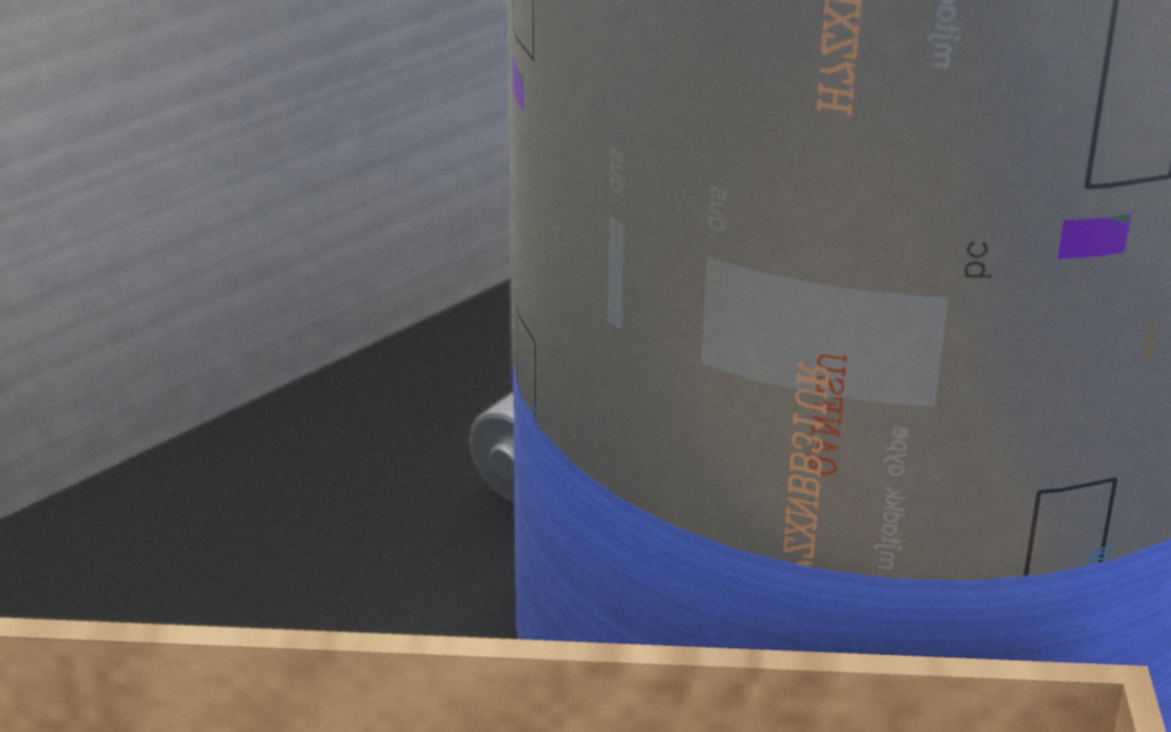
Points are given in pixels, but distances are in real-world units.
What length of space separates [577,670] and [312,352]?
121 millimetres

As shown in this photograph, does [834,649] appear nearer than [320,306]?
Yes

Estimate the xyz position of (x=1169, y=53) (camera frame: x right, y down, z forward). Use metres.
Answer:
(0.050, -0.027, 0.169)

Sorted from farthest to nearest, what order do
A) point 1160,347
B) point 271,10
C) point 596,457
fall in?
point 271,10 > point 596,457 > point 1160,347

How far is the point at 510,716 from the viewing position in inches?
7.71

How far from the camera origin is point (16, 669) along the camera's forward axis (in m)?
0.20

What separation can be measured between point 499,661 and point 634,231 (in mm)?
44

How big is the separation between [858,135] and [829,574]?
0.157 ft

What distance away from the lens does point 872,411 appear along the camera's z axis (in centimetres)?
18.6

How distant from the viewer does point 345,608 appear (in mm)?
255

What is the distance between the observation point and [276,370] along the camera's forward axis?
29.8 cm

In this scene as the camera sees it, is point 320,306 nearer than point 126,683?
No

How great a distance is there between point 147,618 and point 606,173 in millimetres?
99

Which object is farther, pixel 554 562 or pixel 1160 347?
pixel 554 562

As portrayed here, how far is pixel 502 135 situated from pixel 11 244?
3.44 inches

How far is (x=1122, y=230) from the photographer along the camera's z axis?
0.18m

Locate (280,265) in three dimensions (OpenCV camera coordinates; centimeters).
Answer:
(-4.5, -1.5, 29.0)

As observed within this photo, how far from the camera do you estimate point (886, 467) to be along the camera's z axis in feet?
0.62

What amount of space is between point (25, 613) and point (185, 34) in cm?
7.8

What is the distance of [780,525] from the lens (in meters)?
0.20

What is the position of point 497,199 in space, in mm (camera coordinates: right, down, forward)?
(-14, -27, 319)

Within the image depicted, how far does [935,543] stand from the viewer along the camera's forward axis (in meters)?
0.19

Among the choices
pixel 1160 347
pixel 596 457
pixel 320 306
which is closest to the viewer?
pixel 1160 347
